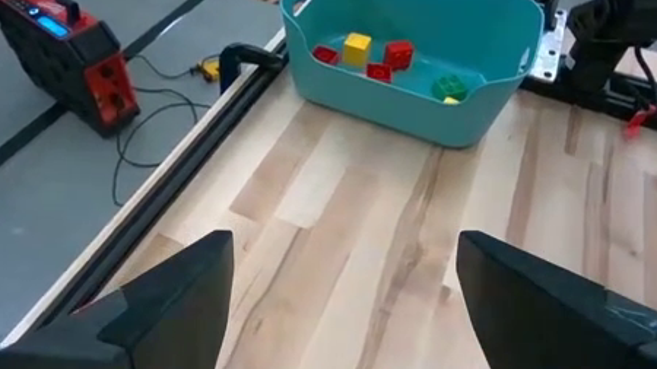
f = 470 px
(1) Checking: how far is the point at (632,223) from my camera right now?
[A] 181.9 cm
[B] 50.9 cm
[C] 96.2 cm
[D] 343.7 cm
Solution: B
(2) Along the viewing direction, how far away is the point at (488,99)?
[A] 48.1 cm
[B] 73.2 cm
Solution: A
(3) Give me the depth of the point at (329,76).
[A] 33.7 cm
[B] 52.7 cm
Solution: B
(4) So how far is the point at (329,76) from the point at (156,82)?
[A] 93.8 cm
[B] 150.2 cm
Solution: B
